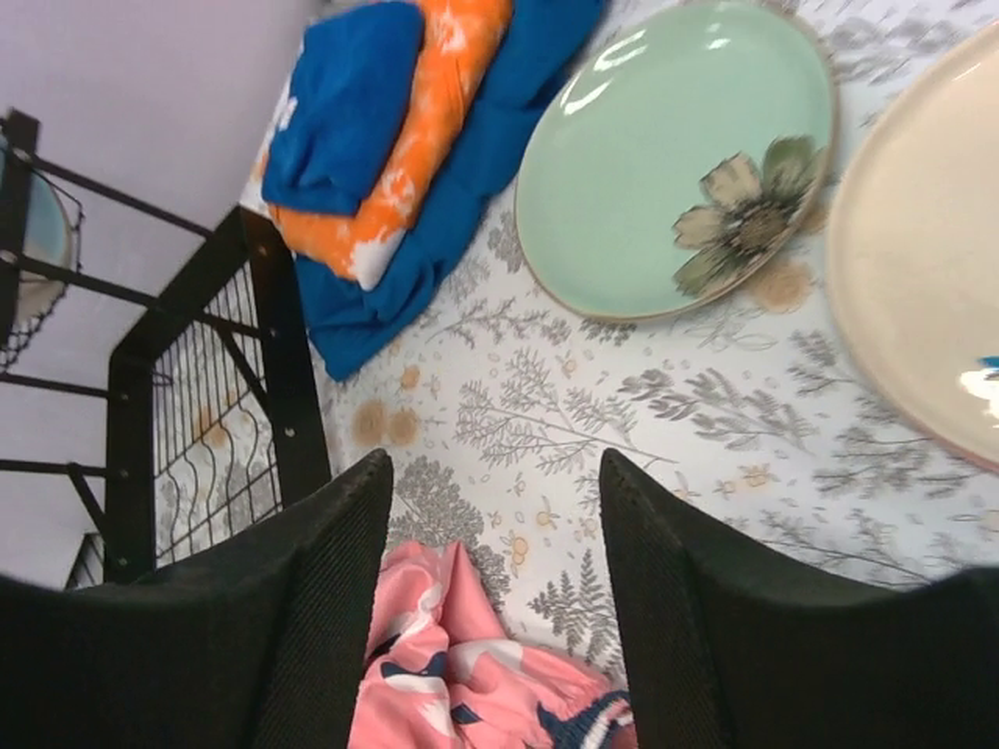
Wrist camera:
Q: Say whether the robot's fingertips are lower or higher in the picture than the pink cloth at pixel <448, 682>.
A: higher
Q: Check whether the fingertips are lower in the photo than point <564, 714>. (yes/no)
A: no
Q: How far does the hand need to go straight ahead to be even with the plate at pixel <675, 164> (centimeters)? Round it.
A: 25 centimeters
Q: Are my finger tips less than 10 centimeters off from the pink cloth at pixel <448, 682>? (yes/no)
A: no
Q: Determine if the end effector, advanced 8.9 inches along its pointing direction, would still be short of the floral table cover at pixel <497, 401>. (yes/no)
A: no
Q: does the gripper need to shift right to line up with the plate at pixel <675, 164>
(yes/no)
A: yes
